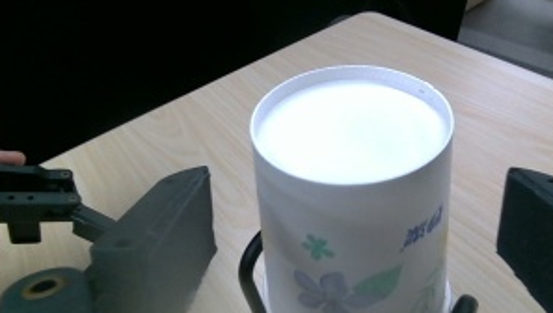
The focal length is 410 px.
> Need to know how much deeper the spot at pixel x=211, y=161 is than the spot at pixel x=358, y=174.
approximately 31.6 centimetres
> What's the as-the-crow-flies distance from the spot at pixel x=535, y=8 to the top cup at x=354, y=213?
approximately 215.7 centimetres
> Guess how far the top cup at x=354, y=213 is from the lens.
approximately 9.7 centimetres
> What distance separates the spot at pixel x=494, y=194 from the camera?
approximately 31.7 centimetres
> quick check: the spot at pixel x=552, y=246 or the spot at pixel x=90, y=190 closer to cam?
the spot at pixel x=552, y=246
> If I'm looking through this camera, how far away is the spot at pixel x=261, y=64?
approximately 54.2 centimetres
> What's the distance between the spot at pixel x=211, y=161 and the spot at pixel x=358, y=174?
approximately 32.7 centimetres
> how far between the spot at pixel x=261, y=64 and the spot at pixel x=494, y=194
approximately 33.7 centimetres
